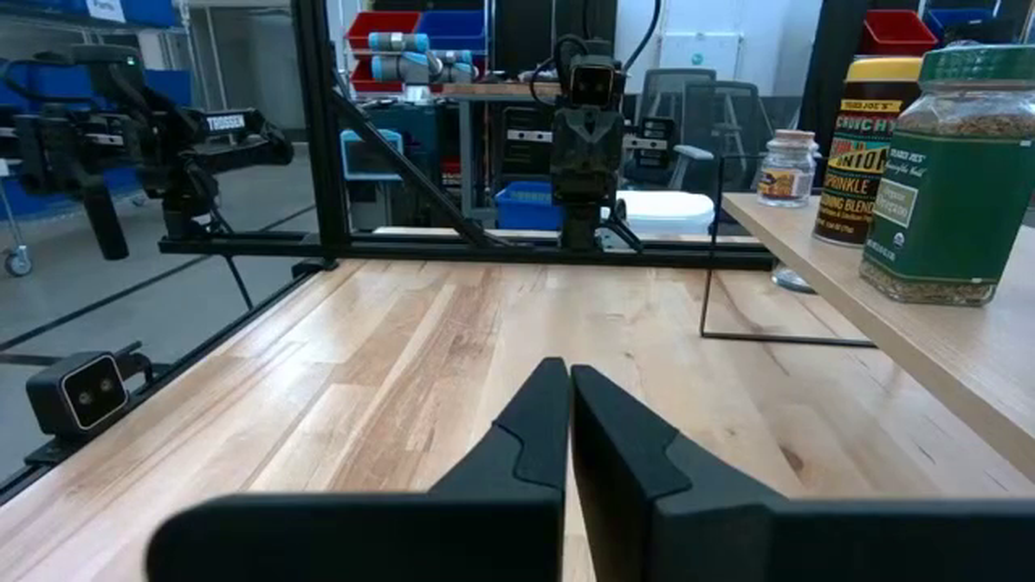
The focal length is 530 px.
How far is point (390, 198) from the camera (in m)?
2.806
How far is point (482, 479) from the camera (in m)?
0.061
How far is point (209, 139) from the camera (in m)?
0.700
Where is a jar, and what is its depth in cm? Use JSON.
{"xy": [958, 185], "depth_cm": 21.7}
